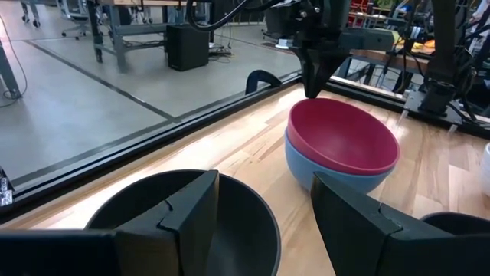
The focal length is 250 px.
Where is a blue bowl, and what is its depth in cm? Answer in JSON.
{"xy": [303, 167], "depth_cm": 30.6}
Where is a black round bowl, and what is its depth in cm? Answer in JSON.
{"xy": [246, 244], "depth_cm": 24.6}
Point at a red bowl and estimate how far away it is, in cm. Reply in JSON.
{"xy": [338, 135], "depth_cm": 38.1}
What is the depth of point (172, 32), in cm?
339.0
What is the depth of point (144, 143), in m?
0.39
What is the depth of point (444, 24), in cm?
55.2
